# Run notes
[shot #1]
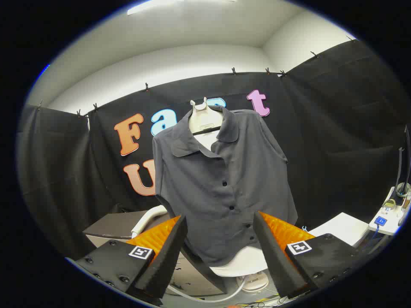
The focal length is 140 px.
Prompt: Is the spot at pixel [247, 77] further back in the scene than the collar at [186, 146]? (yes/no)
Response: yes

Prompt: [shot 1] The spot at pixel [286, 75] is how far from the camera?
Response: around 41.7 in

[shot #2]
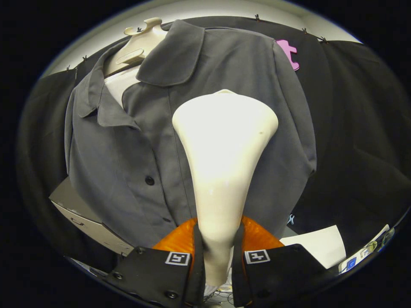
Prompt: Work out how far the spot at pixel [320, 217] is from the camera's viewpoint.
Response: around 28.3 in

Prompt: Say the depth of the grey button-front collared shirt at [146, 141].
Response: around 6.8 in

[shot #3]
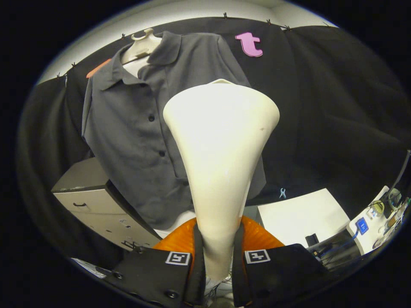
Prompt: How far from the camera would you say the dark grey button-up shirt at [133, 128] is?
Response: around 12.0 in

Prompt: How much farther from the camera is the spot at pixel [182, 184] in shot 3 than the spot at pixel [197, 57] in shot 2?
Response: 9.2 in

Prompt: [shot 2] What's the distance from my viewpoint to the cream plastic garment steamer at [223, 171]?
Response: around 4.0 in

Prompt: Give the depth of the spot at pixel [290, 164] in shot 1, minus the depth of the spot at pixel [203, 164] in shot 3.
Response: 38.1 in

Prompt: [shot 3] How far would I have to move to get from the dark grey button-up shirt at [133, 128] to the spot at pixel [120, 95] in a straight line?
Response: around 4.2 in

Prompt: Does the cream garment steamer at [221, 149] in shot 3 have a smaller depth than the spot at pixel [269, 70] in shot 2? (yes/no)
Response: yes

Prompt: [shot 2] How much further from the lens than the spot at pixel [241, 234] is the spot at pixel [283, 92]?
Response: around 1.6 in

